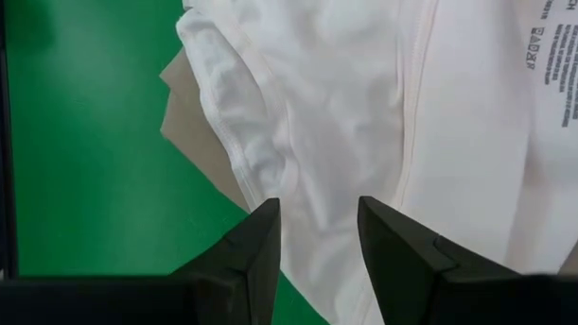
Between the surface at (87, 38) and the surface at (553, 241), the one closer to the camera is the surface at (553, 241).
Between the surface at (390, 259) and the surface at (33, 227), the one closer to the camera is the surface at (390, 259).
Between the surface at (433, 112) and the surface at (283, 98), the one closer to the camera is the surface at (433, 112).
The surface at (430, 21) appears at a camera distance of 130 millimetres.
